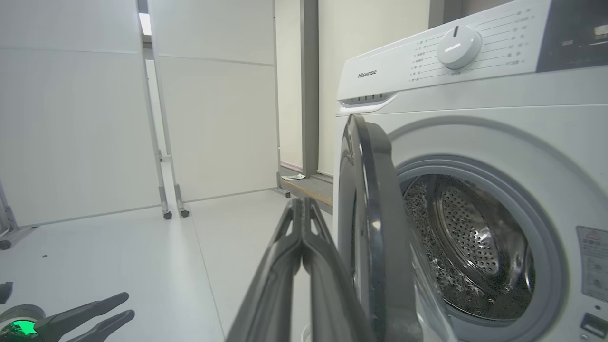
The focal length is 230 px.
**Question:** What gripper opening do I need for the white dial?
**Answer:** Approx. 57 millimetres

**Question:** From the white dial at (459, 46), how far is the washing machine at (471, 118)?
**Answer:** Approx. 109 millimetres

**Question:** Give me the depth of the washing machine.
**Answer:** Approx. 343 millimetres

